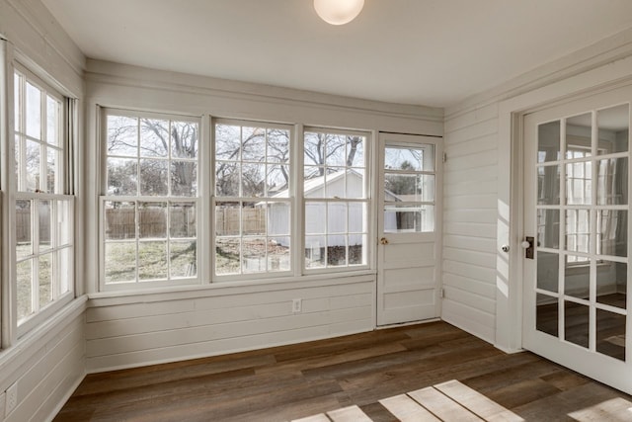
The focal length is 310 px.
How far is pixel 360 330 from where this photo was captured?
3.24 meters

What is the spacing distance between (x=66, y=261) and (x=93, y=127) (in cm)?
102

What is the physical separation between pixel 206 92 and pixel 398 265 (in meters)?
2.56

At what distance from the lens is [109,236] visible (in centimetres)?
249

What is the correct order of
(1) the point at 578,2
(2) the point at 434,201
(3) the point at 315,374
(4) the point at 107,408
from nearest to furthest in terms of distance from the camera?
(1) the point at 578,2
(4) the point at 107,408
(3) the point at 315,374
(2) the point at 434,201

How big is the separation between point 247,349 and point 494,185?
2.75m

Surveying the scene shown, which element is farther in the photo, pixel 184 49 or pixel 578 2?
pixel 184 49

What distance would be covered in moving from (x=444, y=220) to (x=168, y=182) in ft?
9.50

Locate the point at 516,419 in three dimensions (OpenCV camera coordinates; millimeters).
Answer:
(1240, 1285, 1913)

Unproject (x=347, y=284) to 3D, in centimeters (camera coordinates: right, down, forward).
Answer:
(32, 75, 318)

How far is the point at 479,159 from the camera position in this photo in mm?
3098

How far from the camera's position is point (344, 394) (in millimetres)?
2178

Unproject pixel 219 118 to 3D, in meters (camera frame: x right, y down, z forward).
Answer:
(-0.86, -0.83, 2.78)

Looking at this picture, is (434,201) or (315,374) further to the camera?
(434,201)

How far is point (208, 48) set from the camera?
2.22m

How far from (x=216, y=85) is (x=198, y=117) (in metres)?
0.32

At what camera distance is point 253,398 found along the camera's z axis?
2131 millimetres

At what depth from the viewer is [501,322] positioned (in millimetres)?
2859

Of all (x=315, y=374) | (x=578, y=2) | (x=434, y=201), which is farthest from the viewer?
(x=434, y=201)

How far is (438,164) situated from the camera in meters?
3.54

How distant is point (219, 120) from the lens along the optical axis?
2.78 metres

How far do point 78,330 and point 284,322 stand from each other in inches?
63.4

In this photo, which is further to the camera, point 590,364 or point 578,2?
point 590,364
